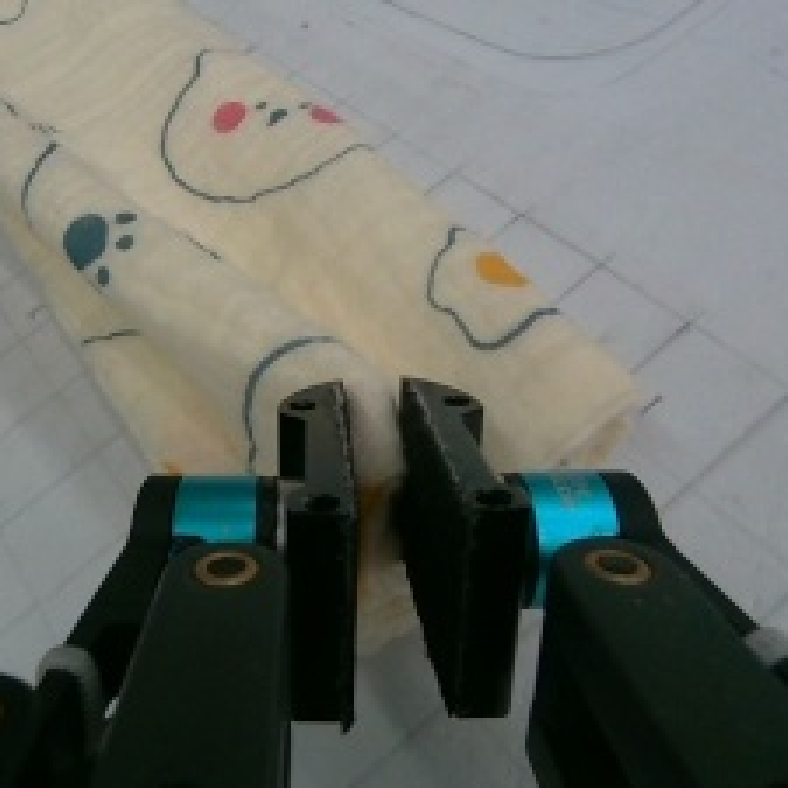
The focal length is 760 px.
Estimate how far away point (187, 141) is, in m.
0.172
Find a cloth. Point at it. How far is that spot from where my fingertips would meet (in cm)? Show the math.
Where the fingertips would meet: at (353, 464), depth ≈ 11.2 cm
Cloth: at (253, 271), depth ≈ 15.2 cm
Ahead = object depth - fingertip depth = 15.2 - 11.2 = 4.0 cm
Right of the fingertips ≈ -1.7 cm
Down from the fingertips ≈ -3.6 cm
Straight-line distance = sqrt(ahead^2 + right^2 + down^2) = sqrt(4.0^2 + (-1.7)^2 + (-3.6)^2) = 5.6 cm
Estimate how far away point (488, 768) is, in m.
0.103
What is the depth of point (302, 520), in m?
0.074
